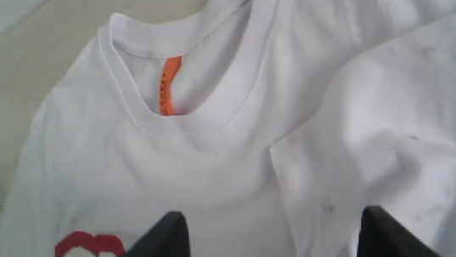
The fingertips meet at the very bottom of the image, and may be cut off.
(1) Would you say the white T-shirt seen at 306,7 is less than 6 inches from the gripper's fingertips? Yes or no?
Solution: Yes.
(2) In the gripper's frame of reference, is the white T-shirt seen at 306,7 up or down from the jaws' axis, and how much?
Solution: 2.3 inches up.
